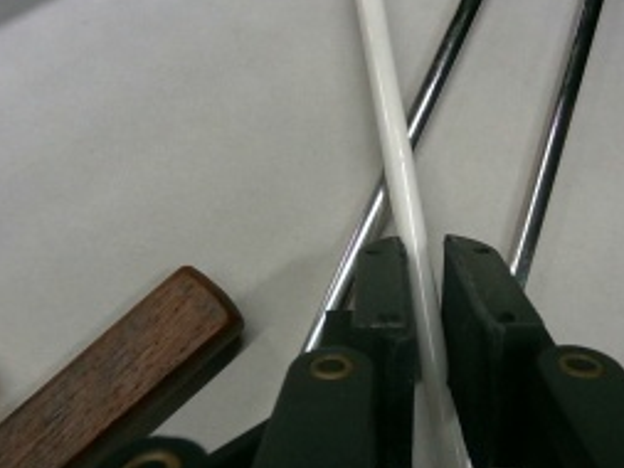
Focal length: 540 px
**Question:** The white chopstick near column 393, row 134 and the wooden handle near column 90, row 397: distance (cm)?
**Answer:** 8.0 cm

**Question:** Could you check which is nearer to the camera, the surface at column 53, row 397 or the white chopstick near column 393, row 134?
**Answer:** The surface at column 53, row 397

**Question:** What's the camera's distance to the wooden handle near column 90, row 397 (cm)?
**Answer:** 9.4 cm

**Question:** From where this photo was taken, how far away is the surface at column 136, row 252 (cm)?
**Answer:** 11.3 cm

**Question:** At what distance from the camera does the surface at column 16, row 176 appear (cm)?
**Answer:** 11.8 cm

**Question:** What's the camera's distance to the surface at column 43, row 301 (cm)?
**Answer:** 10.9 cm

